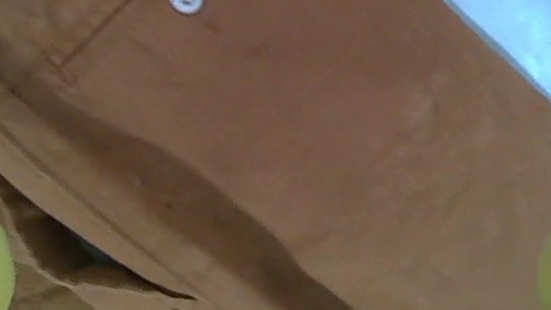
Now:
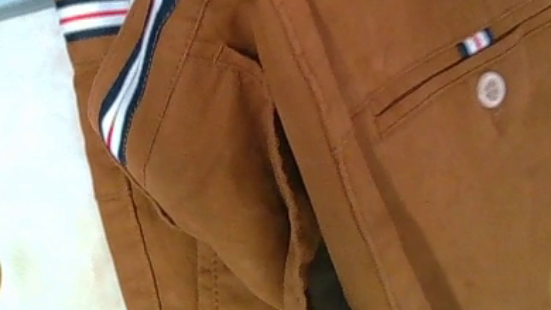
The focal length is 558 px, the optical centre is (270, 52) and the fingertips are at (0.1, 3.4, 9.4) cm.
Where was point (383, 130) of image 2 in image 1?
[70, 76]
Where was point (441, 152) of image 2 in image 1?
[150, 69]
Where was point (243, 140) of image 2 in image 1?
out of view
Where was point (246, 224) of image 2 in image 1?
out of view
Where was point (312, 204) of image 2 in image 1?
out of view
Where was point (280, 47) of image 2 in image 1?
out of view
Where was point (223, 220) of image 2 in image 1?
out of view
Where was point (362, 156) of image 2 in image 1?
[28, 109]
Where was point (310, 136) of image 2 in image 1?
out of view
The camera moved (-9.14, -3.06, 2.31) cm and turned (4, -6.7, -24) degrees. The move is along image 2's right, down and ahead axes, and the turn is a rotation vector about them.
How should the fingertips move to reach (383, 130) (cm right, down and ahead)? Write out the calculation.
In image 1: (70, 76)
Lens distortion: small
Corrected for the turn = (70, 76) rotated by (-4, 6.7, 24) degrees = (138, 45)
Parallax in x = 138 - 383 = -245 px
Pixels from centre = 138 - 270 = -132 px
Depth = (focal length · move right - pixels from centre · move ahead) / parallax = (558 · (-9.14) - (-132) · 2.31) / (-245) = (-5100.12 - (-304.92)) / (-245) = -4795.2 / (-245) = 19.6 cm
Right of the camera = (x - centre x) · depth / focal length = (383 - 270) · 19.6 / 558 = 4.0 cm
Down from the camera = (y - centre y) · depth / focal length = (130 - 52) · 19.6 / 558 = 2.7 cm
From the fingertips = (right, down, depth) - fingertips = (4.0, 2.7, 19.6) - (0.1, 3.4, 9.4) = (3.9, -0.7, 10.2) cm
Between the fingers? no
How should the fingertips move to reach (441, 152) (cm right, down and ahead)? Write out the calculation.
In image 1: (150, 69)
Lens distortion: small
Corrected for the turn = (150, 69) rotated by (-4, 6.7, 24) degrees = (210, 70)
Parallax in x = 210 - 441 = -231 px
Pixels from centre = 210 - 270 = -60 px
Depth = (focal length · move right - pixels from centre · move ahead) / parallax = (558 · (-9.14) - (-60) · 2.31) / (-231) = (-5100.12 - (-138.6)) / (-231) = -4961.52 / (-231) = 21.5 cm
Right of the camera = (x - centre x) · depth / focal length = (441 - 270) · 21.5 / 558 = 6.6 cm
Down from the camera = (y - centre y) · depth / focal length = (152 - 52) · 21.5 / 558 = 3.9 cm
From the fingertips = (right, down, depth) - fingertips = (6.6, 3.9, 21.5) - (0.1, 3.4, 9.4) = (6.5, 0.5, 12.1) cm
Between the fingers? no
